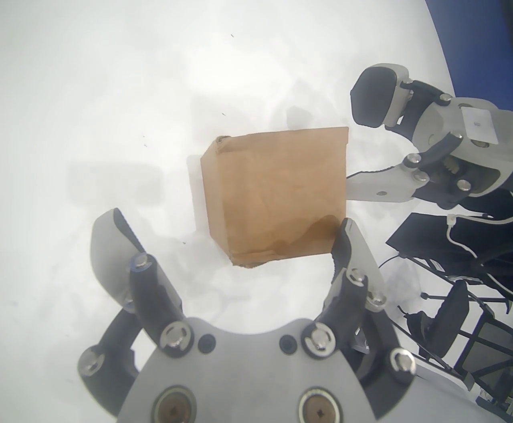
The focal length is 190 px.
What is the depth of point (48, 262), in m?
0.146
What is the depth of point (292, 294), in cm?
24.0
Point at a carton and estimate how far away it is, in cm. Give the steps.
Pixel: (272, 197)
Edges: (272, 132), (288, 258)
Apparent size = √((288 − 272)² + (258 − 132)²) = 127 px
True size ≈ 7.6 cm
Distance from the camera = focal length × true size ÷ apparent size = 190 × 7.6 ÷ 127 = 11.4 cm
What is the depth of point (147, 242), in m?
0.173
